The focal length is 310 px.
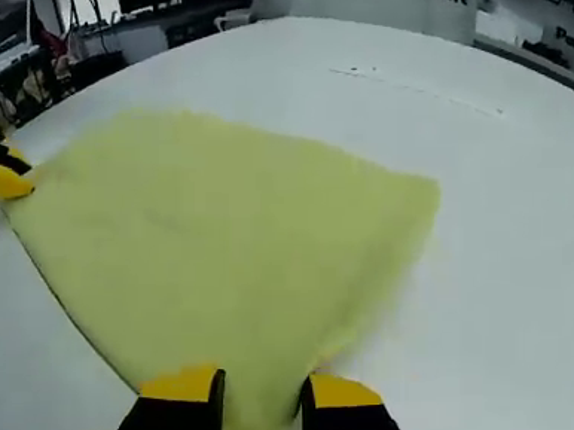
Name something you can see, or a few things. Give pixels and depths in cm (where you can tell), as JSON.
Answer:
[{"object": "garment", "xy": [223, 229], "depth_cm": 19.2}, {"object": "table", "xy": [550, 244]}]

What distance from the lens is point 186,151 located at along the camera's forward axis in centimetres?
26.7

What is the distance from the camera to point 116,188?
23.1cm

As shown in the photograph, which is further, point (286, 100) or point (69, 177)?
point (286, 100)

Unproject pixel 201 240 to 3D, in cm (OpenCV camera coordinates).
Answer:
(-5.2, 1.5, 18.6)

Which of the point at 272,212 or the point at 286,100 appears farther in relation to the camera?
the point at 286,100

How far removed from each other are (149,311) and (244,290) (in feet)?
0.170

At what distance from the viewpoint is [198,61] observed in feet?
1.719

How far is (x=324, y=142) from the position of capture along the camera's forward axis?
27.4 cm

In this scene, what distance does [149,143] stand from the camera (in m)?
0.283

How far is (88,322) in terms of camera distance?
14.1 centimetres

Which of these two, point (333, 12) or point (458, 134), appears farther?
point (333, 12)

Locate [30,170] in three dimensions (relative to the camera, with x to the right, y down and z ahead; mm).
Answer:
(-283, -54, 260)

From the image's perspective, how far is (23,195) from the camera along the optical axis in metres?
0.230

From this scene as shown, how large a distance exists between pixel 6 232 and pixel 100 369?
18.7 cm

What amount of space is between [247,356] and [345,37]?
73.5cm

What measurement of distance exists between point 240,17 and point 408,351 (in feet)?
8.019

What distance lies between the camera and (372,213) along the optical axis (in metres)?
0.201
